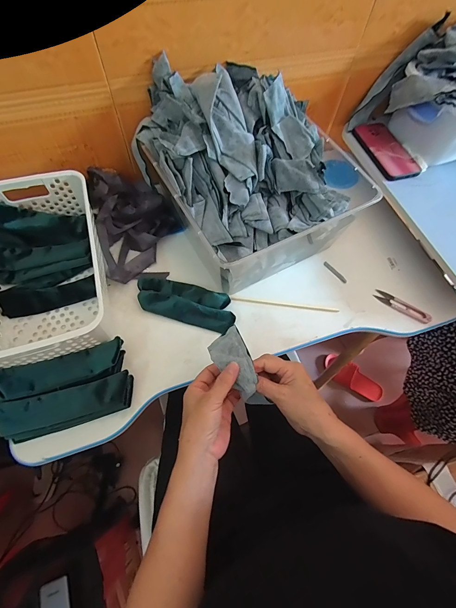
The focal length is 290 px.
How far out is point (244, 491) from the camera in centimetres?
46.6

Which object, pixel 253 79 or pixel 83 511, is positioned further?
pixel 83 511

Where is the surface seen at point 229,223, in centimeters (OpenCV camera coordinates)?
(0.2, -13.3, 48.0)

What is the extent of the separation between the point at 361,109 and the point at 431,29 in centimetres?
15.6

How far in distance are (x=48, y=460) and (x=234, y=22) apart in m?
0.71

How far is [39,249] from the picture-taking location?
1.753 feet

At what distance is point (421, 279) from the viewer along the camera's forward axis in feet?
1.84

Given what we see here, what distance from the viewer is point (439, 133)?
1.921 ft

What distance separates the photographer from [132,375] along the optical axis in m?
0.45

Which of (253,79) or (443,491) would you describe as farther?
(443,491)

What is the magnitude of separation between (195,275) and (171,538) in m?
0.40

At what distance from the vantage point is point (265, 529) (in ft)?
1.45

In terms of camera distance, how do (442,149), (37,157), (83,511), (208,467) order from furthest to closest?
(83,511) → (442,149) → (37,157) → (208,467)

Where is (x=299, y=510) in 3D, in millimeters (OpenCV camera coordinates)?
(111, 319, 450)

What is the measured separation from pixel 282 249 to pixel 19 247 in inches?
18.55

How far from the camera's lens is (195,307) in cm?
49.1

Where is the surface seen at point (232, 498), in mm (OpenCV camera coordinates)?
(8, 308, 460)

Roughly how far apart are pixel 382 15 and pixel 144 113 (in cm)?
46.8

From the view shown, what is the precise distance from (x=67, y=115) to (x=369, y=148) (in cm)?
58.8

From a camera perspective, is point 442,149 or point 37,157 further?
point 442,149

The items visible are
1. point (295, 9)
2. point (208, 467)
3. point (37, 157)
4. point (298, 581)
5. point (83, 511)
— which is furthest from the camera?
point (83, 511)

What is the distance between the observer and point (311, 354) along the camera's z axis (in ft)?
3.66

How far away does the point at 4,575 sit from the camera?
0.60 metres
